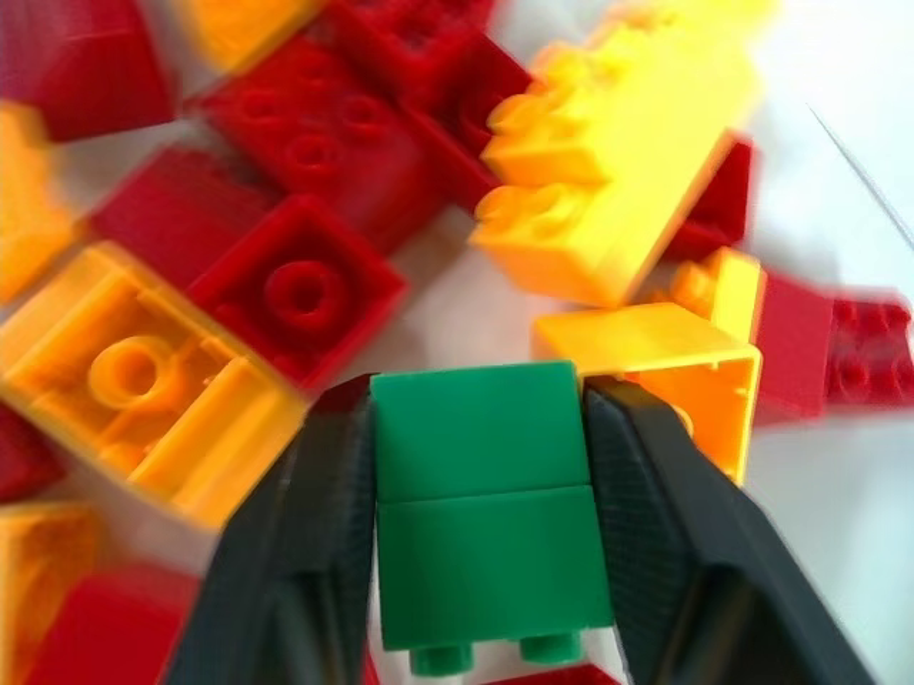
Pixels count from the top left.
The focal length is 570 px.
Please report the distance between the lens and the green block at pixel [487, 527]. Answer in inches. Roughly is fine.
3
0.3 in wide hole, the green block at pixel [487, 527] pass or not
nope
